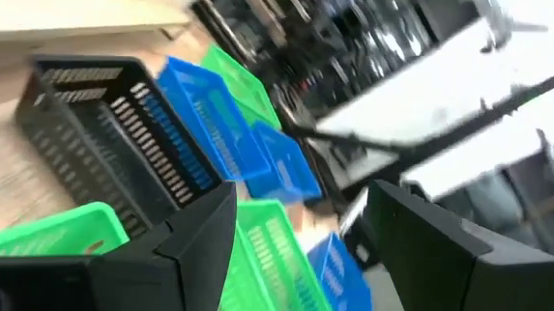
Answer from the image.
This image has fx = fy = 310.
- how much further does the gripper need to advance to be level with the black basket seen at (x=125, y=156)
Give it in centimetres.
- Approx. 16.7 cm
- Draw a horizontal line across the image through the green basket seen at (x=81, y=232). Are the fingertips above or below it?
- Above
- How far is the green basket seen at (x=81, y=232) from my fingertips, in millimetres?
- Approx. 148 mm
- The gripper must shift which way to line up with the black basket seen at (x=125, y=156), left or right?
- Left
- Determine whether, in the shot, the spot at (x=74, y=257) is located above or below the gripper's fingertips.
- Below
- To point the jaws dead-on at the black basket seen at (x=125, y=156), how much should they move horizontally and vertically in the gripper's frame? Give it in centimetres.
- 14.6 cm to the left, 5.6 cm down
